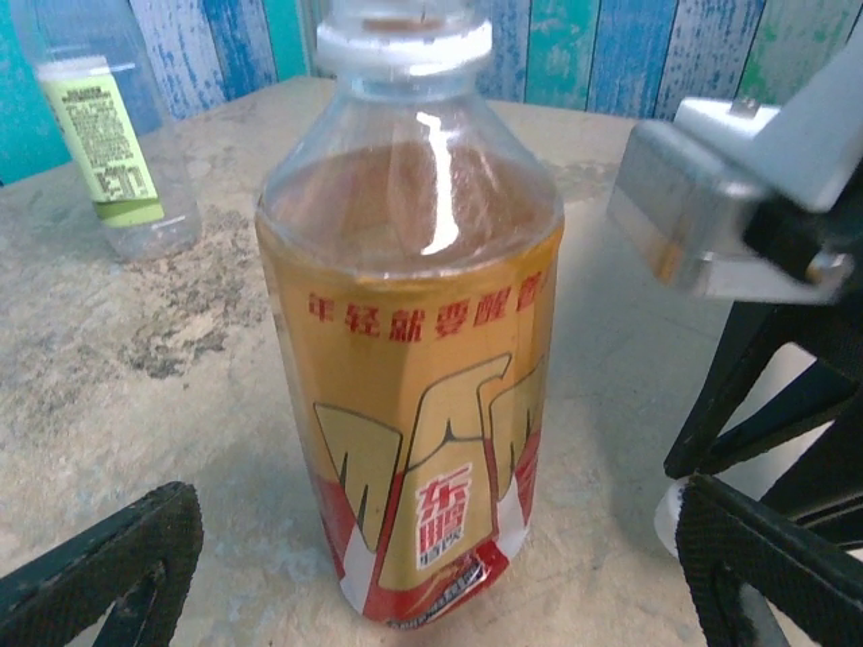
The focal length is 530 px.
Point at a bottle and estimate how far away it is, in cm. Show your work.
Position in the image: (82, 46)
Edge pixels: (64, 138), (160, 99)
Apparent span = sqrt((160 - 64)^2 + (138 - 99)^2) = 104 px
Real span ≈ 5.8 cm
Depth = focal length * real span / apparent span = 530 * 5.8 / 104 = 29.6 cm
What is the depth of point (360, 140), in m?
0.092
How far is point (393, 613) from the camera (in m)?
0.159
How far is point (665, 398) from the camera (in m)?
0.252
